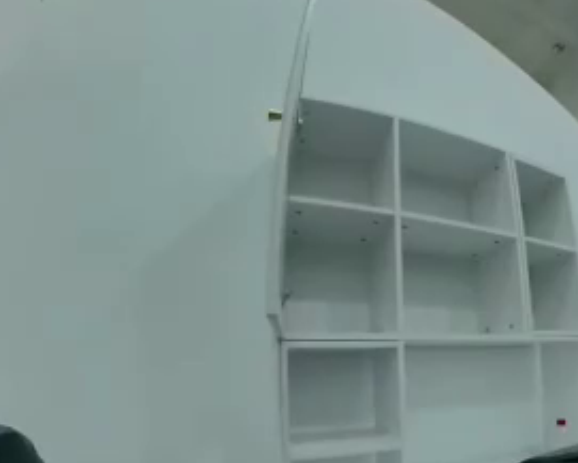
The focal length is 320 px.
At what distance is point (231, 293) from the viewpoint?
0.946 m

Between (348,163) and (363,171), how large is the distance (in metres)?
0.057

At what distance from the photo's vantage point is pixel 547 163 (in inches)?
49.05

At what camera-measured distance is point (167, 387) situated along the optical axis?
84.2 cm

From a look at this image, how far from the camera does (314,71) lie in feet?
4.129

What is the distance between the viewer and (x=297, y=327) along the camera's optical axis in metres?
0.902

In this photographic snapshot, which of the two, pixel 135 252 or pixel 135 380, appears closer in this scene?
pixel 135 380

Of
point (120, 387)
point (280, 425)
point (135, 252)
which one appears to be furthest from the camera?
point (135, 252)

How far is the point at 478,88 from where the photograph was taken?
1.366 metres

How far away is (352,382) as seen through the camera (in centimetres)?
83.7

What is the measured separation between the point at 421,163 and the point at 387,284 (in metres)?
0.503

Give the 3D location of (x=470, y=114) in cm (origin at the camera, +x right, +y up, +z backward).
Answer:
(72.8, 55.7, -128.1)

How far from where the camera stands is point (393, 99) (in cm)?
124.6

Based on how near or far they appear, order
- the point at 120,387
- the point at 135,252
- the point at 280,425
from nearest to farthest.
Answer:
1. the point at 280,425
2. the point at 120,387
3. the point at 135,252

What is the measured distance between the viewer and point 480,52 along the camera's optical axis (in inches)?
59.38

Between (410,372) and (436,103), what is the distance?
108.6cm

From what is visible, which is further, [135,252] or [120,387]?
[135,252]

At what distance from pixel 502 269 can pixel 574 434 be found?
25.23 inches

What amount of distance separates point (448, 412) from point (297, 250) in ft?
2.278

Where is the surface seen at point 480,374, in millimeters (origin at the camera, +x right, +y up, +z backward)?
(614, -455, -851)

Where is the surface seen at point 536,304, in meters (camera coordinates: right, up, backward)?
(0.895, -0.223, -0.931)

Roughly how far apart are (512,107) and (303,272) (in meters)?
1.321

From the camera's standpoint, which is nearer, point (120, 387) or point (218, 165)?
point (120, 387)
